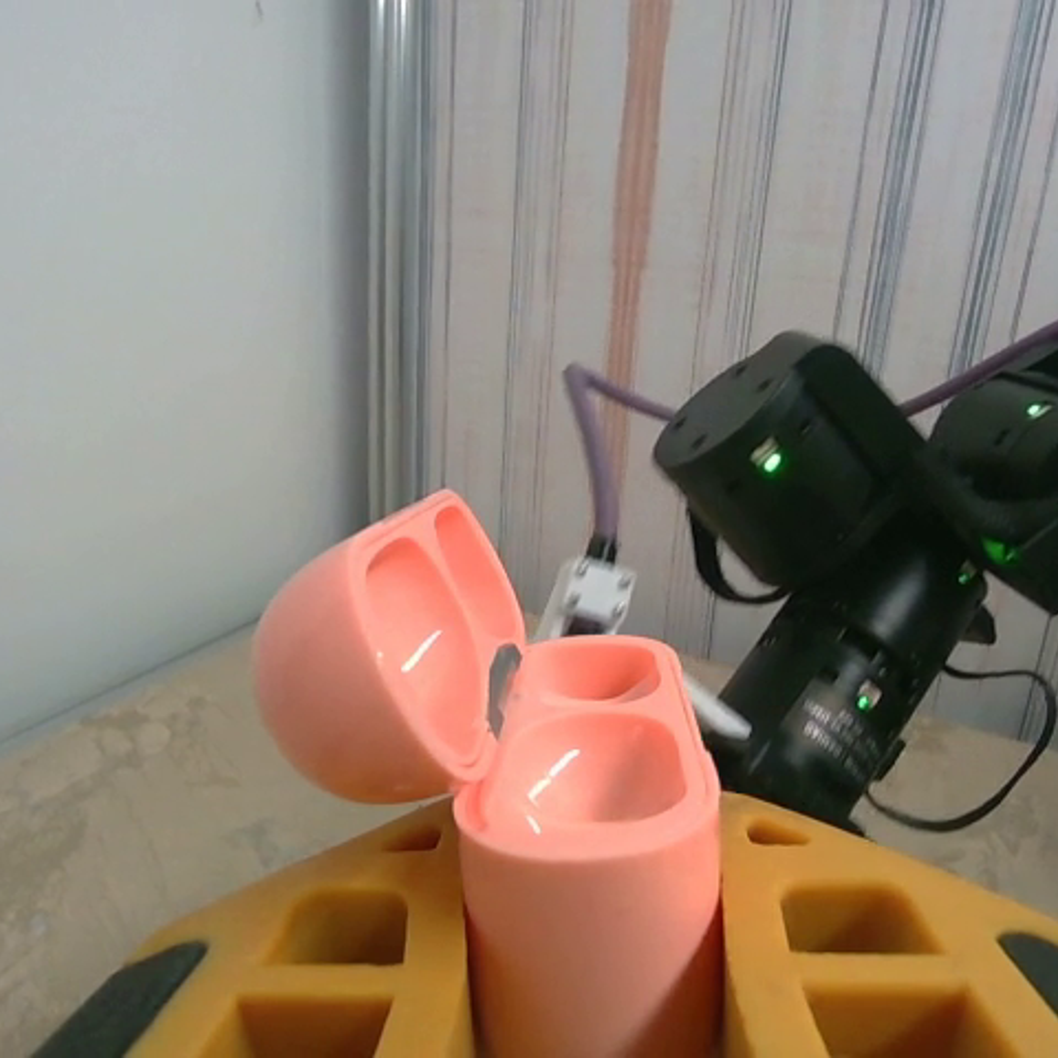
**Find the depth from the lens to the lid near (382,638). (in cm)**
Around 6.9 centimetres

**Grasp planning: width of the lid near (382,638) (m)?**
Around 0.022 metres

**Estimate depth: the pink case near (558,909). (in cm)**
Around 6.0 centimetres

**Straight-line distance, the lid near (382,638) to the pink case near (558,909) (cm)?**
Around 2.5 centimetres

